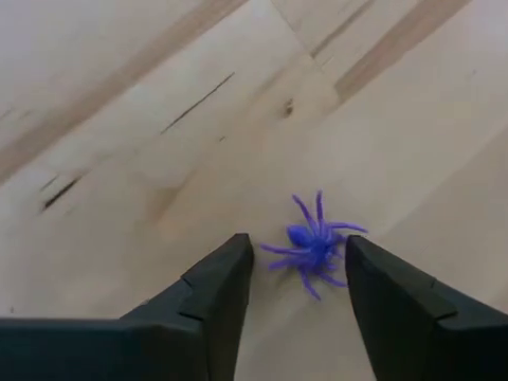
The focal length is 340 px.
depth of the small purple spiky plastic spider at (310, 243) About 10.9 centimeters.
What translation, sideways and vertical only, points the jaws at the small purple spiky plastic spider at (310, 243)? Right 0.3 centimeters / up 0.3 centimeters.
